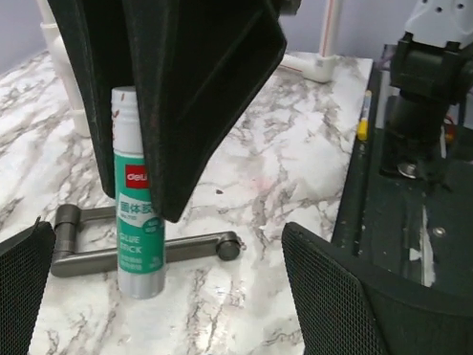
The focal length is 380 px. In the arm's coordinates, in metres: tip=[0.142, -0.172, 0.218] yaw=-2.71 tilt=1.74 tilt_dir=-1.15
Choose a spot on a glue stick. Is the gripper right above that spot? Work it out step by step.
Glue stick: at (139, 227)
Spot straight below the gripper: (167, 231)
Gap right in the picture ≈ -0.009 m
Gap up in the picture ≈ -0.006 m
Picture right, in the arm's axes = (cos(yaw), sin(yaw)) = (cos(-2.71), sin(-2.71)) = (-0.908, -0.418)
Picture up, in the arm's axes = (-sin(yaw), cos(yaw)) = (0.418, -0.908)
Move = gap right · picture right + gap up · picture up = -0.009 · (-0.908, -0.418) + (-0.006) · (0.418, -0.908) = (0.006, 0.009) m
Goal = tip + move = (0.142, -0.172) + (0.006, 0.009) = (0.148, -0.163) m
Length of the move = √(0.006² + 0.009²) = 0.011 m
Lined up (within 0.02 m)? 0.011 < 0.02, so yes
